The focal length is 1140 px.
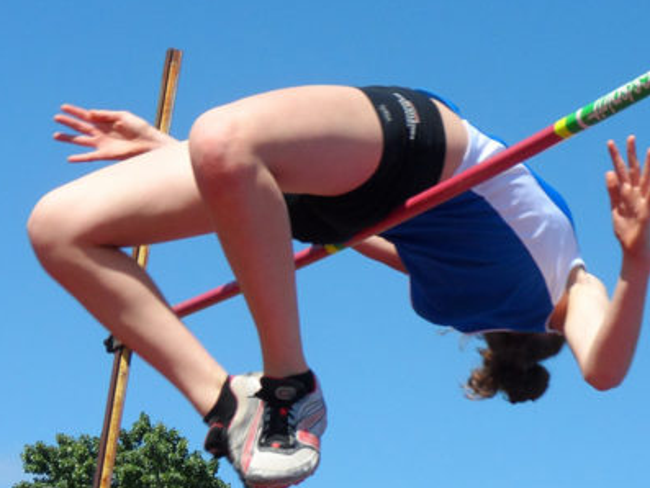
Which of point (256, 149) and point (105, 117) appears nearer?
point (256, 149)

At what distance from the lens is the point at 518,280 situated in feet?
10.1

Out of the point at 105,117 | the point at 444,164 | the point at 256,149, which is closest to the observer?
the point at 256,149

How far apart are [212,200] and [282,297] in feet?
0.87

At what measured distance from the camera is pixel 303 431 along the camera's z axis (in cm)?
248

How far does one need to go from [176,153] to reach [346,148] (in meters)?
0.44

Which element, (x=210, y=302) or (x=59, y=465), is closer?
(x=210, y=302)

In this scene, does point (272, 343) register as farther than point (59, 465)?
No

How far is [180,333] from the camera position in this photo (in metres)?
2.55

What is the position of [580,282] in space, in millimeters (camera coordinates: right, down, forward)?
(713, 108, 3149)

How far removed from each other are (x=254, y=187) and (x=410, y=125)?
471 mm

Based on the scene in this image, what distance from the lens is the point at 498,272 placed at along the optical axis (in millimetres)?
3069

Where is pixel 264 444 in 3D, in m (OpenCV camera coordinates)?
(-0.13, 0.43, 2.43)

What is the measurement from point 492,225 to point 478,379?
70 cm

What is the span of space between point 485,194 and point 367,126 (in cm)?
54

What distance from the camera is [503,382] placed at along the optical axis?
345 centimetres

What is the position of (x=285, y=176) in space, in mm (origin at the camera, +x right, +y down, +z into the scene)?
(-84, -146, 2460)

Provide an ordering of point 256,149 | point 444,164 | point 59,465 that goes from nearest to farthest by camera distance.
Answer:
1. point 256,149
2. point 444,164
3. point 59,465

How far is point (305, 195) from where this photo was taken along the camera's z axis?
2.81m

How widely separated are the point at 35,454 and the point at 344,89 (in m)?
35.5

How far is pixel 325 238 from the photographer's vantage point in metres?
2.97

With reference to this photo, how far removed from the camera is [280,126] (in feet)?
7.86

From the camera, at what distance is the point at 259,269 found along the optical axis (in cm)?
245
